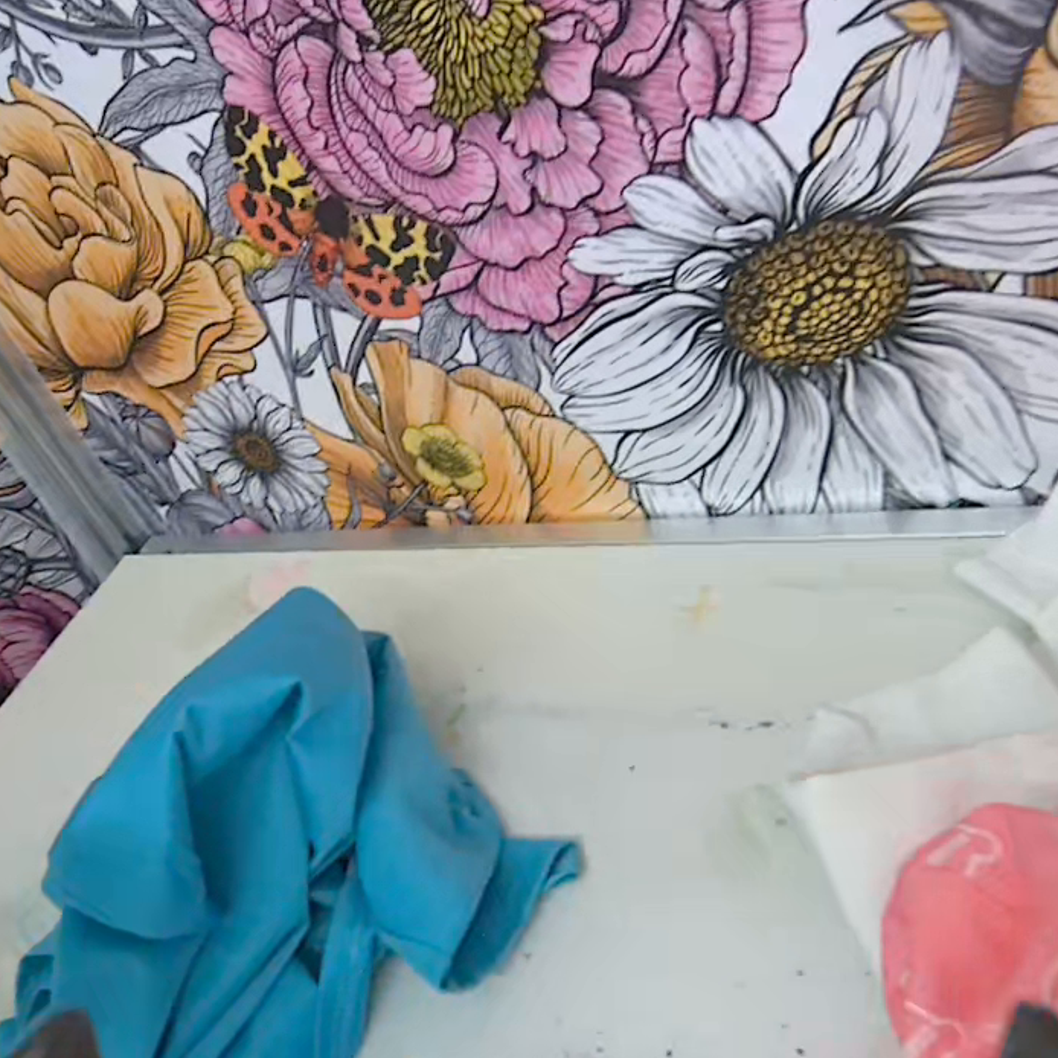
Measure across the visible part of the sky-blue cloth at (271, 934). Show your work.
Physical size ~ 15.7 cm
Edge pixels: (113, 761), (362, 1034)
Size in pixels = sqrt((362 - 113)**2 + (1034 - 761)**2) = 369 px
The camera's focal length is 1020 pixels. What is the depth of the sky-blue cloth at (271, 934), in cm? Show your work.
Depth = focal length * physical size / size in pixels = 1020 * 15.7 / 369 = 43.4 cm
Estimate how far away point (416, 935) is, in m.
0.435
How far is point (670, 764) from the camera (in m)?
0.513
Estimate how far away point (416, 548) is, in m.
0.727
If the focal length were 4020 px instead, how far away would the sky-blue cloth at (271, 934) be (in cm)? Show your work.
Depth = focal length * physical size / size in pixels = 4020 * 15.7 / 369 = 171.0 cm
